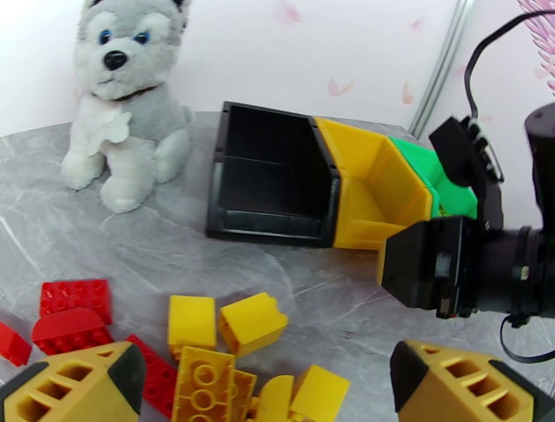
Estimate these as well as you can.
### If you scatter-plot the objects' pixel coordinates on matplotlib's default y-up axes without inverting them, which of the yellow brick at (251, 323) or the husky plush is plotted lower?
The husky plush.

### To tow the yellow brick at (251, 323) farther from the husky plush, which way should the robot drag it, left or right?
Right.

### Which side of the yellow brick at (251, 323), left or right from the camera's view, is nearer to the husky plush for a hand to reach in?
Left.

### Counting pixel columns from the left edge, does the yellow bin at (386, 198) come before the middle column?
No.

